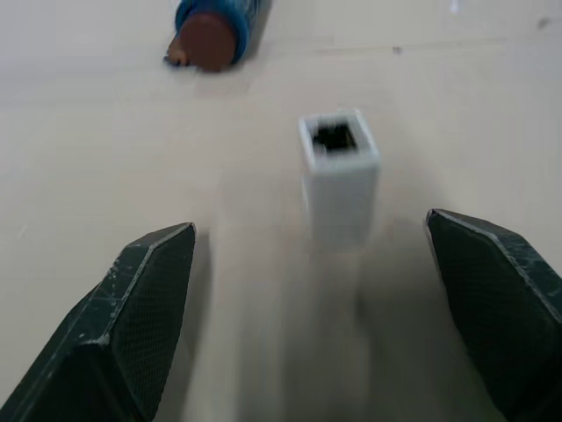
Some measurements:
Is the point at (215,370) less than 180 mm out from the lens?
Yes.
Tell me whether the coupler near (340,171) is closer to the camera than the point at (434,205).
Yes.
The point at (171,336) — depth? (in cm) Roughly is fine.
Approximately 8 cm.
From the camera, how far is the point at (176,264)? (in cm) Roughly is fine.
Approximately 8 cm.
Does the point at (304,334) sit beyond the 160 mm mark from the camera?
No.
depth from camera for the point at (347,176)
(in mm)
Approximately 86 mm.
